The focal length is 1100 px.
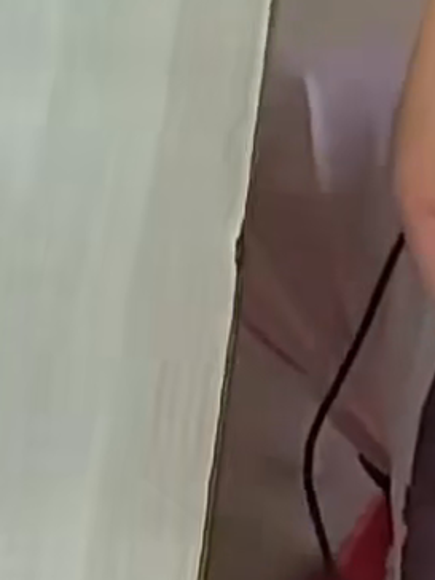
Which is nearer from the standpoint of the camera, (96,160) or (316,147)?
(96,160)

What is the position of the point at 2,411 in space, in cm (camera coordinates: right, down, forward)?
(-5.2, 2.9, 27.0)

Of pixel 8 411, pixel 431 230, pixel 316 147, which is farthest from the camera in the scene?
pixel 316 147

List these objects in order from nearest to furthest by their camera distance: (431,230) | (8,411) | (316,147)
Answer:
(8,411)
(431,230)
(316,147)

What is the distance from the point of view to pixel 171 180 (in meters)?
0.285

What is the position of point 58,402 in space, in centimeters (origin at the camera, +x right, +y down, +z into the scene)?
(-3.9, 2.7, 27.2)

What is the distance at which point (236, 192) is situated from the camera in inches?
11.23

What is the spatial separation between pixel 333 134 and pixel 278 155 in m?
0.028

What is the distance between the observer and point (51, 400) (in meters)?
0.272

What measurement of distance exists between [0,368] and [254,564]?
0.677 meters

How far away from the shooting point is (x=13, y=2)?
11.97 inches

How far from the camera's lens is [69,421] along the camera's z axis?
27.1cm

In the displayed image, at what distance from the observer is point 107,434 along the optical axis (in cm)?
27.1

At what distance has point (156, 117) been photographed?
28.9 centimetres

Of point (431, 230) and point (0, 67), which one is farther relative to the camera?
point (431, 230)

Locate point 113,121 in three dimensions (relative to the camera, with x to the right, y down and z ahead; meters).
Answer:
(-0.028, -0.045, 0.290)

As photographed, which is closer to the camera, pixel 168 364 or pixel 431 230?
pixel 168 364

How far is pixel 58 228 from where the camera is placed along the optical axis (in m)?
0.282

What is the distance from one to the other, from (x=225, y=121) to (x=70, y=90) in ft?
0.142

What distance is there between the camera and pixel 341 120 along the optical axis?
1.681 ft

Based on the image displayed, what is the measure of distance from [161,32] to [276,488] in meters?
0.693

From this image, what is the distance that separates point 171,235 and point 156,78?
0.044 meters

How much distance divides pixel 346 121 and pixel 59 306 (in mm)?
268
